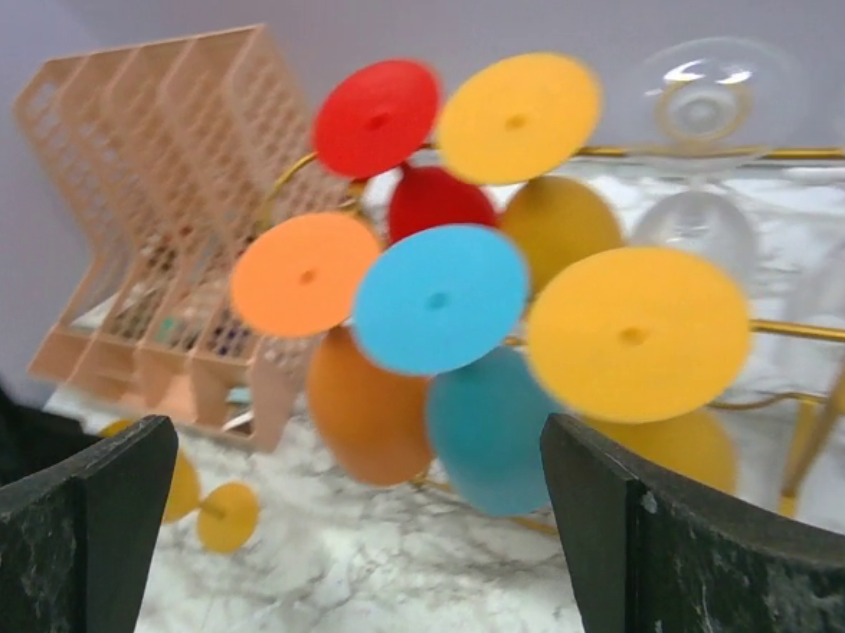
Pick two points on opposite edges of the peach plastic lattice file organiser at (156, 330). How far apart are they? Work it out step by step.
Actual size: about 39.8 cm
Opposite edges: (173, 39), (195, 427)
Size in the image = sqrt((195 - 173)^2 + (427 - 39)^2) = 389 px
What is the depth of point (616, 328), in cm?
22.6
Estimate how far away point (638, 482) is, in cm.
9.8
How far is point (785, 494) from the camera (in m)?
0.431
